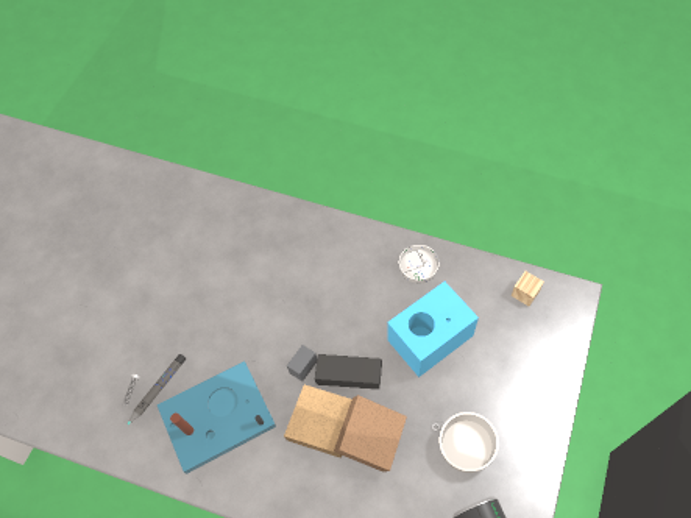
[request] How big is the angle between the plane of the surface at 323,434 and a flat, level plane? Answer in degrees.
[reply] 0
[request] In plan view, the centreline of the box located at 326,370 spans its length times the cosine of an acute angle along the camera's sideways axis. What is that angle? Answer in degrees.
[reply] 6
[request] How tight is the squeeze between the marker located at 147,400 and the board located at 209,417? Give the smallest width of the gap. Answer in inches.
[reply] 0.5
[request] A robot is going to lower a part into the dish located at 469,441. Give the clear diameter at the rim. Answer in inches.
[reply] 3.0
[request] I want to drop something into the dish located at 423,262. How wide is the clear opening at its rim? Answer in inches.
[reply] 2.5
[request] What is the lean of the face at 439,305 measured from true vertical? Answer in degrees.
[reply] 90
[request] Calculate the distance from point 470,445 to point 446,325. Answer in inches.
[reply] 6.9
